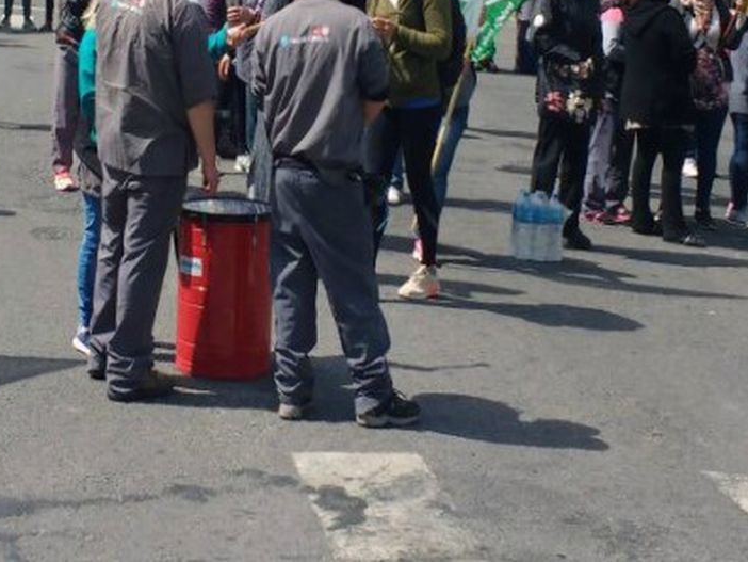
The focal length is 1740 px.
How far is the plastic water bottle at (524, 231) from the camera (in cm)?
965.6
